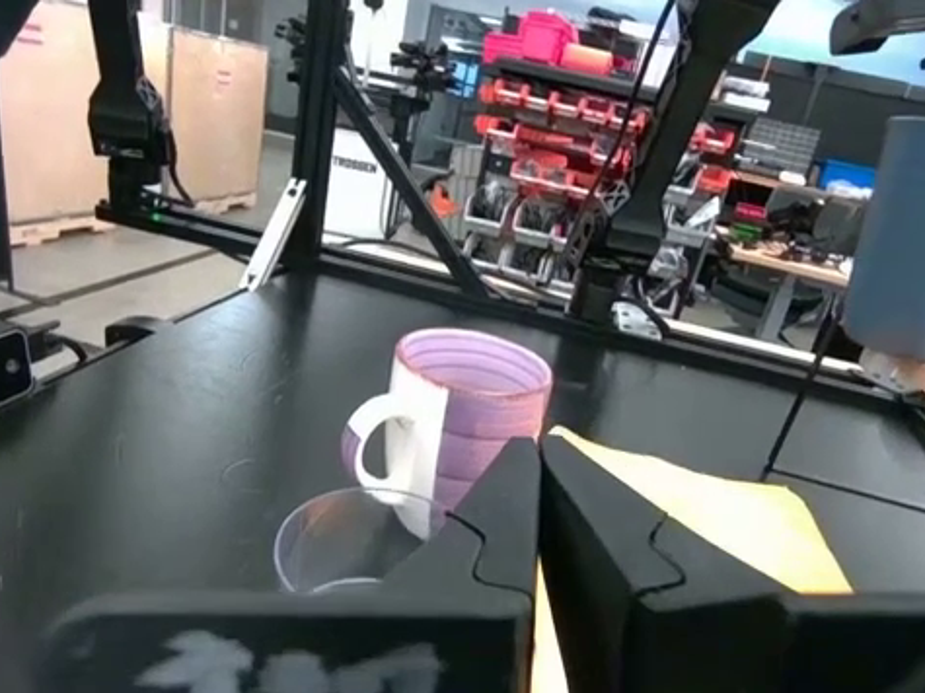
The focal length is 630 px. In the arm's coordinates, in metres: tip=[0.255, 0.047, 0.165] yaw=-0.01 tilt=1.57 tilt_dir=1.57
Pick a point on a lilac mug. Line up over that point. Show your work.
Lilac mug: pixel (462, 401)
Where the gripper would land: below the image
Error right in the image ≈ -0.003 m
Error up in the image ≈ 0.183 m
Image right, in the arm's axes = (cos(yaw), sin(yaw)) = (cos(-0.01), sin(-0.01)) = (1.000, -0.010)
Image up, in the arm's axes = (-sin(yaw), cos(yaw)) = (0.010, 1.000)
Move = error right × image right + error up × image up = -0.003 × (1.000, -0.010) + 0.183 × (0.010, 1.000) = (-0.001, 0.183) m
New position = tip + move = (0.255, 0.047) + (-0.001, 0.183) = (0.254, 0.230) m
Distance to move = √((-0.001)² + 0.183²) = 0.183 m
Lined up already (within 0.02 m)? 0.183 ≥ 0.02, so no
